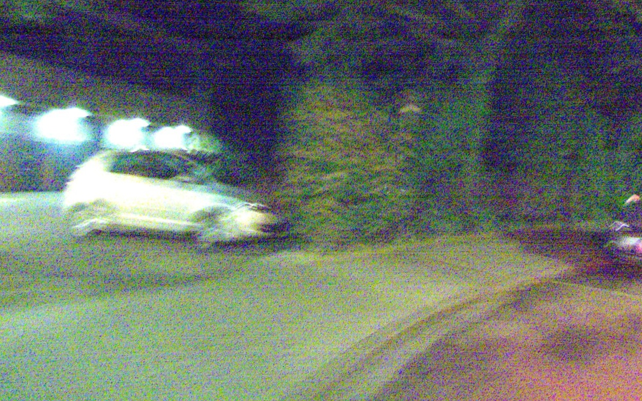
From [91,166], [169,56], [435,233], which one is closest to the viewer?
[435,233]

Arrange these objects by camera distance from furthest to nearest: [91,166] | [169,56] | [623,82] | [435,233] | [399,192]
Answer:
[169,56] → [623,82] → [91,166] → [435,233] → [399,192]

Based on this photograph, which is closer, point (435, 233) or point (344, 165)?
point (344, 165)

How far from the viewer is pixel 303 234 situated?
25.3 feet

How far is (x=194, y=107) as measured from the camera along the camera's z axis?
67.3 ft

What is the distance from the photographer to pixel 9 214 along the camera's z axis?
11.4m

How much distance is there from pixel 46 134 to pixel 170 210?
924 cm

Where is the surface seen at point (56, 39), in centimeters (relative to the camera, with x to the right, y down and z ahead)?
(-968, -572, 1919)

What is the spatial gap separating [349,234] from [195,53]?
14.8m

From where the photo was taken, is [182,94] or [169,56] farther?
[169,56]

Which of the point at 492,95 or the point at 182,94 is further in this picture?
the point at 182,94

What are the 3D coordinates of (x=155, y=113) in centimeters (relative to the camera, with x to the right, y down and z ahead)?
(-585, -300, 1857)

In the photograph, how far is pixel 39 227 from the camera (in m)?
10.2

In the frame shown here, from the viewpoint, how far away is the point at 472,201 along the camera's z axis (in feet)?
32.9

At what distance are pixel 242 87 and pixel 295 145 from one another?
12.8 metres

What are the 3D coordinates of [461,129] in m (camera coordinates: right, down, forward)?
(2.79, -1.36, 10.01)

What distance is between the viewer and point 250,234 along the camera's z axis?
27.5 feet

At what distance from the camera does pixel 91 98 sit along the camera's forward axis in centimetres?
1610

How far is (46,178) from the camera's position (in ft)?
52.0

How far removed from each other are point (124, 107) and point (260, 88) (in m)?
5.54

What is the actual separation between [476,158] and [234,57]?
10953mm

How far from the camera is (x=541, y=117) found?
10520 millimetres

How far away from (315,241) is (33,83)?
426 inches
